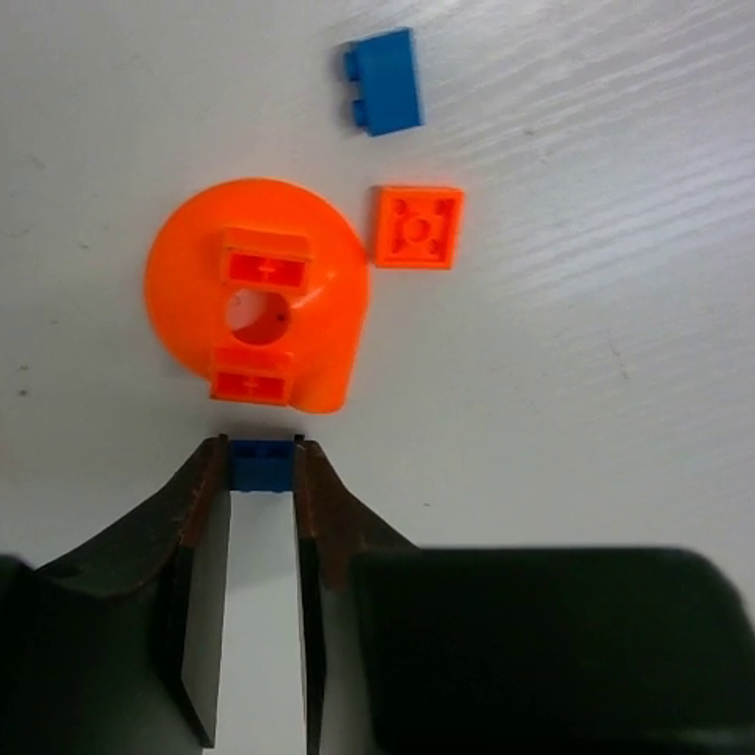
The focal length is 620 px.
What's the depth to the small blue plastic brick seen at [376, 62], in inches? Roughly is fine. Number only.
4

